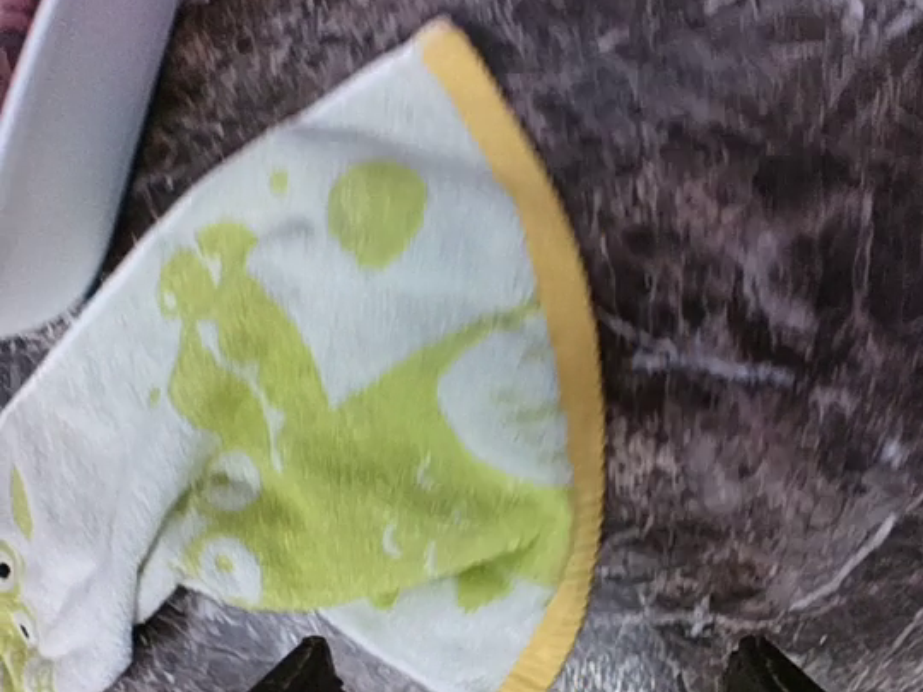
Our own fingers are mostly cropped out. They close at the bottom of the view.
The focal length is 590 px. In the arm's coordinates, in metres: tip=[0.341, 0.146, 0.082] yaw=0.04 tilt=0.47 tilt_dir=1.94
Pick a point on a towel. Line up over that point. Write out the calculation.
Towel: pixel (325, 400)
Spot straight below the gripper: (573, 552)
Gap right in the image ≈ -0.075 m
Gap up in the image ≈ 0.044 m
Image right, in the arm's axes = (cos(yaw), sin(yaw)) = (cos(0.04), sin(0.04)) = (0.999, 0.040)
Image up, in the arm's axes = (-sin(yaw), cos(yaw)) = (-0.040, 0.999)
Move = gap right × image right + gap up × image up = -0.075 × (0.999, 0.040) + 0.044 × (-0.040, 0.999) = (-0.077, 0.041) m
New position = tip + move = (0.341, 0.146) + (-0.077, 0.041) = (0.264, 0.187) m
Length of the move = √((-0.077)² + 0.041²) = 0.087 m
Already lined up (within 0.02 m)? 0.087 ≥ 0.02, so no
